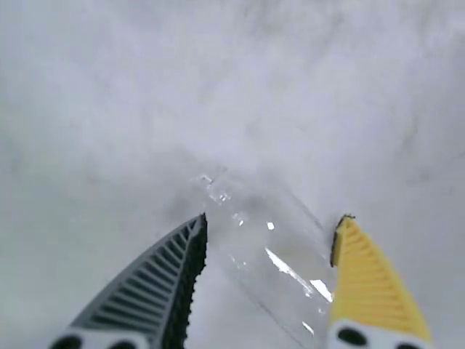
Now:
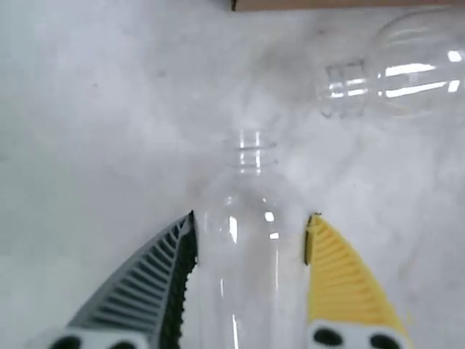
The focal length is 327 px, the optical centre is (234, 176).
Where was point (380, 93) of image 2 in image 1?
out of view
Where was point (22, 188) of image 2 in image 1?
[21, 117]
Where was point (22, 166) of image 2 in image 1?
[18, 95]
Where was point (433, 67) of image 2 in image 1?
out of view
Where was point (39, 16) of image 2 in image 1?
out of view
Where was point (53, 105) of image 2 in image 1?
[36, 30]
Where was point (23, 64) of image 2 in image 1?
out of view
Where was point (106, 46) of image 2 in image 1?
out of view
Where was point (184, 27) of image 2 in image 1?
out of view
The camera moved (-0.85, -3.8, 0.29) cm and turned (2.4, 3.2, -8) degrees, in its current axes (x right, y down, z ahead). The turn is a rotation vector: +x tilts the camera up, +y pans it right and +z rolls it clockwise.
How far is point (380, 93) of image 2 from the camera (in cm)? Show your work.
In image 1: out of view, so can't triangulate
Depth by eye: about 13.5 cm
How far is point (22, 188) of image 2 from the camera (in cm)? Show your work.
In image 1: (21, 117)
Lens distortion: small
With the camera's turn undone = (21, 117) rotated by (-2.4, -3.2, 8) degrees = (6, 98)
Shift in y = 98 - 188 = -90 px
Pixels from centre = 98 - 176 = -78 px
Depth = (focal length * move down - pixels from centre * move ahead) / shift = (327 * (-3.8) - (-78) * 0.29) / (-90) = (-1242.6 - (-22.62)) / (-90) = -1219.98 / (-90) = 13.6 cm
